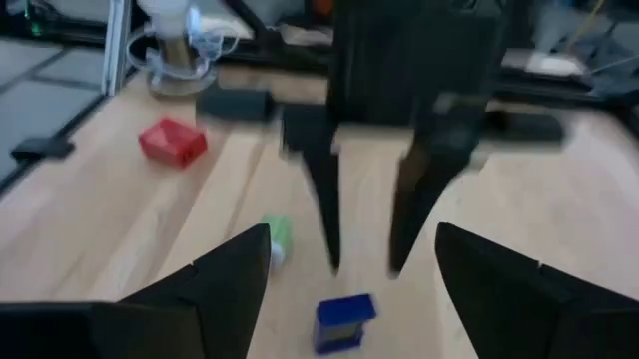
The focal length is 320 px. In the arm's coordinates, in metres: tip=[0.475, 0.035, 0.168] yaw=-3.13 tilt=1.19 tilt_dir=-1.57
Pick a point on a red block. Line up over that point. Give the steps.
Red block: pixel (172, 141)
Where the gripper would land: below the picture
Gap right in the picture ≈ -0.168 m
Gap up in the picture ≈ 0.216 m
Picture right, in the arm's axes = (cos(yaw), sin(yaw)) = (cos(-3.13), sin(-3.13)) = (-1.000, -0.012)
Picture up, in the arm's axes = (-sin(yaw), cos(yaw)) = (0.012, -1.000)
Move = gap right × picture right + gap up × picture up = -0.168 × (-1.000, -0.012) + 0.216 × (0.012, -1.000) = (0.171, -0.214) m
New position = tip + move = (0.475, 0.035) + (0.171, -0.214) = (0.646, -0.179) m
Distance to move = √(0.171² + (-0.214)²) = 0.274 m
Already lined up (within 0.02 m)? 0.274 ≥ 0.02, so no
